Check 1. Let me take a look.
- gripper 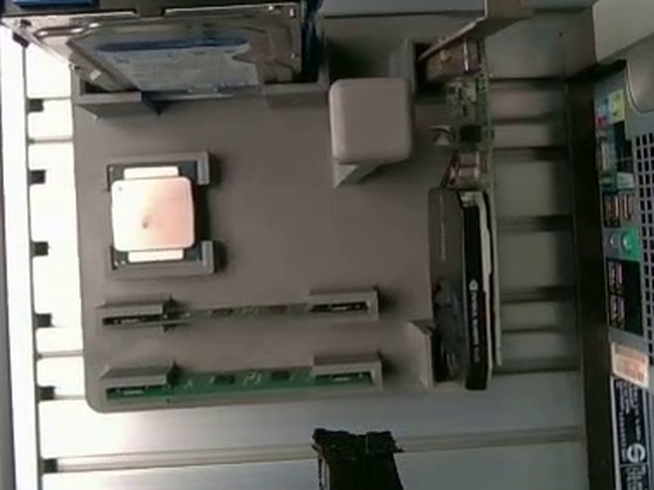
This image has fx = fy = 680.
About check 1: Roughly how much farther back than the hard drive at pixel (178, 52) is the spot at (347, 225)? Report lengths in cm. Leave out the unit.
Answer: 10.3
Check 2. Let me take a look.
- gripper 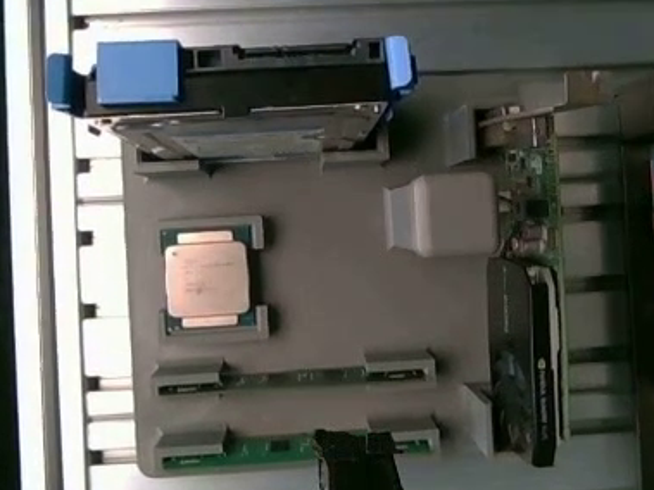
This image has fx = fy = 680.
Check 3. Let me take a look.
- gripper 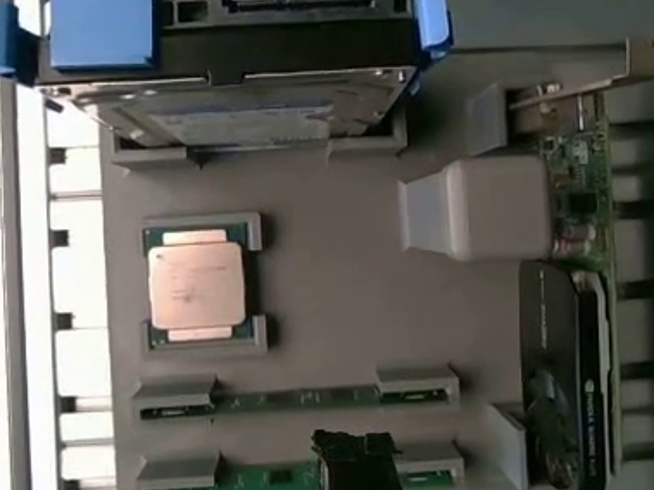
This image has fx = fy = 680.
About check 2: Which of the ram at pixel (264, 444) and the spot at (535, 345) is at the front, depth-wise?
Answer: spot at (535, 345)
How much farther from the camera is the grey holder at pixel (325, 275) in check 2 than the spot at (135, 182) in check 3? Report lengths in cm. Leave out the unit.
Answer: 4.9
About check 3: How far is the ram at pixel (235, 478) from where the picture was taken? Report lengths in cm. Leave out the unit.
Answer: 31.4
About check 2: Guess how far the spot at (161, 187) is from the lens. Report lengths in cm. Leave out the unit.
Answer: 36.3
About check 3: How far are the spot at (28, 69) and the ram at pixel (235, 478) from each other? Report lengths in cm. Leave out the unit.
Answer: 21.1
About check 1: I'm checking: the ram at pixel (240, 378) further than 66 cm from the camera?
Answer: no
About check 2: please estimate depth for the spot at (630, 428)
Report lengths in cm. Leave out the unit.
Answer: 38.8
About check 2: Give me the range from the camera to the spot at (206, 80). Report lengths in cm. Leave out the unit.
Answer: 21.6
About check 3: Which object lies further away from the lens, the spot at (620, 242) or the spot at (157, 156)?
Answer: spot at (620, 242)
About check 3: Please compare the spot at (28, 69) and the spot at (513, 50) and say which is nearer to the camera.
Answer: spot at (28, 69)
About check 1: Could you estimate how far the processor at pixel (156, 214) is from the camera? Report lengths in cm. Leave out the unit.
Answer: 35.3
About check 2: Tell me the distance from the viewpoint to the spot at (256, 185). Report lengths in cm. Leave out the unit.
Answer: 36.4
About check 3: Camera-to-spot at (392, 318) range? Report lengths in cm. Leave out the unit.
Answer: 32.3
